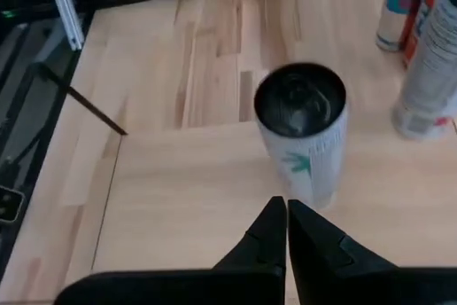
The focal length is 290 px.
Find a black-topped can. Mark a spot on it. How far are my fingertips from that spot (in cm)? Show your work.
Where the fingertips would meet: pixel (293, 208), depth ≈ 10.9 cm
Black-topped can: pixel (299, 101), depth ≈ 17.7 cm
Forward = object depth − fingertip depth = 17.7 − 10.9 = 6.8 cm
Right of the fingertips ≈ 1.1 cm
Down from the fingertips ≈ -5.4 cm
Straight-line distance = √(forward² + right² + down²) = √(6.8² + 1.1² + (-5.4)²) = 8.8 cm
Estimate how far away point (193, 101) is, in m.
0.449
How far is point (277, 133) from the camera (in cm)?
17.3
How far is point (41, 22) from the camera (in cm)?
61.6
